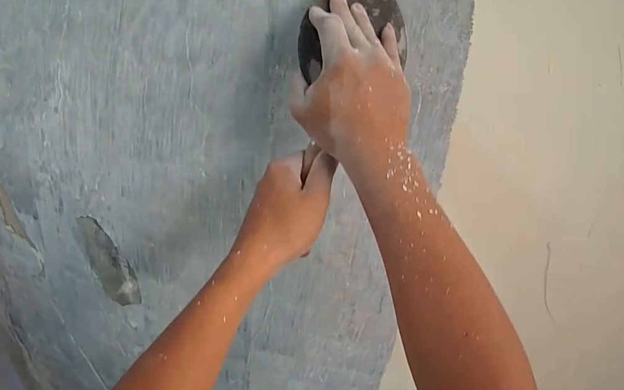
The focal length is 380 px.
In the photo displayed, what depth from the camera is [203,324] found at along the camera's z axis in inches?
10.65

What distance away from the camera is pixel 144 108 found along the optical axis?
19.56 inches

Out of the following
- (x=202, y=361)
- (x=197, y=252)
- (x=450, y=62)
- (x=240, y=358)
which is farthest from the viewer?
(x=240, y=358)

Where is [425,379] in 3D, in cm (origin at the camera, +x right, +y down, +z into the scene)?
(8.8, 13.8, 25.9)

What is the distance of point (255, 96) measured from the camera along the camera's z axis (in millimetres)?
456

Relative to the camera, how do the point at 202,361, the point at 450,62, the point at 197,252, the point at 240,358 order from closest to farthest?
the point at 202,361
the point at 450,62
the point at 197,252
the point at 240,358

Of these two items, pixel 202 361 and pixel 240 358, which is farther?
pixel 240 358

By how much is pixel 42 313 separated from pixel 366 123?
949 millimetres

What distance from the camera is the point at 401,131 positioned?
323 millimetres

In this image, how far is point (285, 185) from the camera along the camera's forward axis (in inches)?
12.96

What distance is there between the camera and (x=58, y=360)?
837 mm

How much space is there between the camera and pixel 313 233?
12.81 inches

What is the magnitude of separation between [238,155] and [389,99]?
0.247 metres

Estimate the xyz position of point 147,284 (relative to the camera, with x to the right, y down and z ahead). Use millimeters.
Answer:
(-293, 155, 624)

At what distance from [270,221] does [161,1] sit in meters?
0.345

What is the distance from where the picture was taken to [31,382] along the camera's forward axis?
3.150 feet

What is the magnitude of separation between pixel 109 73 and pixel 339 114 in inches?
15.10

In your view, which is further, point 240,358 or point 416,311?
point 240,358

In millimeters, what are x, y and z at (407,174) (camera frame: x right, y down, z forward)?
(76, -18, 301)

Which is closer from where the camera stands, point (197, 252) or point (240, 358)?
point (197, 252)

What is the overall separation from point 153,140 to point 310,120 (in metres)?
0.298

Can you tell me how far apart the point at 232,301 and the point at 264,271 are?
0.118 ft

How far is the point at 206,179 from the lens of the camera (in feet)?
1.698
